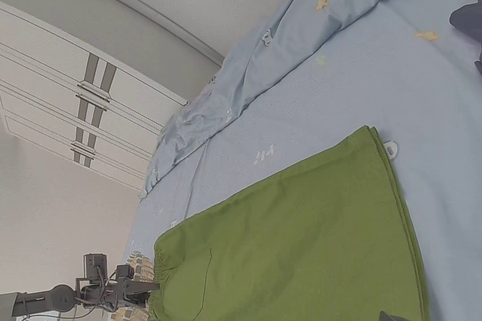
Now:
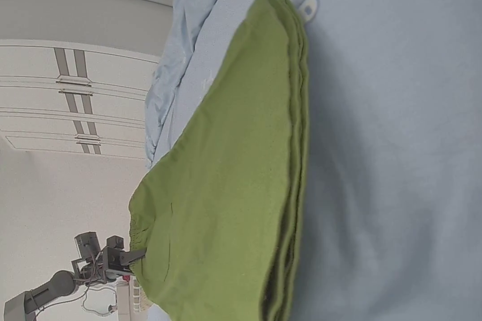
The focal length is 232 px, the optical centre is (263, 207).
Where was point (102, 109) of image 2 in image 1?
[110, 127]
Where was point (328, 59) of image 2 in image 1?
[403, 193]
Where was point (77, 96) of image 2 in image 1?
[91, 106]
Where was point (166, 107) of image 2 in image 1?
[188, 151]
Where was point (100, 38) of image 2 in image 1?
[136, 62]
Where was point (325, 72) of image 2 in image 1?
[400, 200]
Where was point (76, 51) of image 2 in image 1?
[108, 65]
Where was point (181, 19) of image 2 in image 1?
[236, 84]
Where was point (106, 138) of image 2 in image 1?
[101, 155]
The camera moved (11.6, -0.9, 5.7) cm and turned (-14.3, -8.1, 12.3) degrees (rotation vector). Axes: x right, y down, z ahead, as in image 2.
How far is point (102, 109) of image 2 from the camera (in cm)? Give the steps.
Same point in image 1: (110, 127)
Lens distortion: too large to triangulate
Depth ≈ 145.1 cm
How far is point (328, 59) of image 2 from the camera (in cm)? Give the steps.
Same point in image 1: (403, 193)
Lens distortion: too large to triangulate
Depth ≈ 11.6 cm
